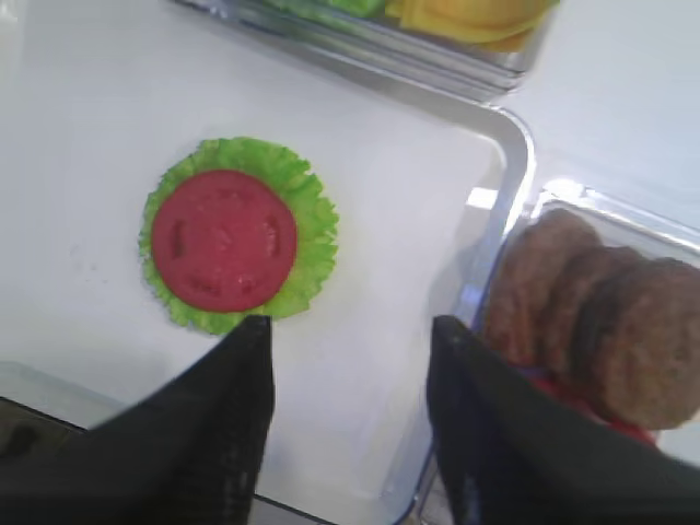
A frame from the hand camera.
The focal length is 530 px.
The spot at column 439, row 299 is at a depth of 12.9 in.
Taking the spot at column 456, row 503 as the reference, the spot at column 652, row 51 is farther away by 9.1 in.
In camera coordinates, the spot at column 34, row 16 has a depth of 13.3 in.
In camera coordinates, the spot at column 243, row 426 has a depth of 3.7 in.
The camera is separated from the spot at column 100, row 330 by 13.2 in.
The distance from the camera to the spot at column 259, row 298 is 12.0 in.
